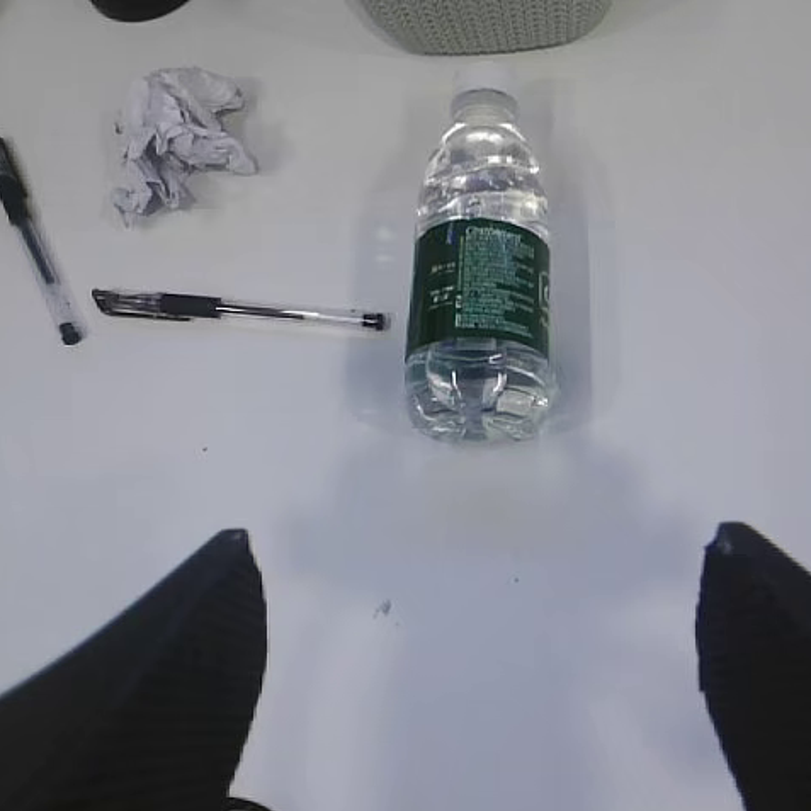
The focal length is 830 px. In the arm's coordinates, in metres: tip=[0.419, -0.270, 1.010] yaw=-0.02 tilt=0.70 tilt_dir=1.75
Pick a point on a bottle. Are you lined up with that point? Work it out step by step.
Bottle: pixel (476, 364)
Spot straight below the gripper: (558, 578)
Gap right in the image ≈ -0.027 m
Gap up in the image ≈ 0.080 m
Image right, in the arm's axes = (cos(yaw), sin(yaw)) = (cos(-0.02), sin(-0.02)) = (1.000, -0.020)
Image up, in the arm's axes = (-sin(yaw), cos(yaw)) = (0.020, 1.000)
Move = gap right · image right + gap up · image up = -0.027 · (1.000, -0.020) + 0.080 · (0.020, 1.000) = (-0.025, 0.081) m
Target = tip + move = (0.419, -0.270) + (-0.025, 0.081) = (0.394, -0.189) m
Length of the move = √((-0.025)² + 0.081²) = 0.085 m
Lined up (within 0.02 m)? 0.085 ≥ 0.02, so no
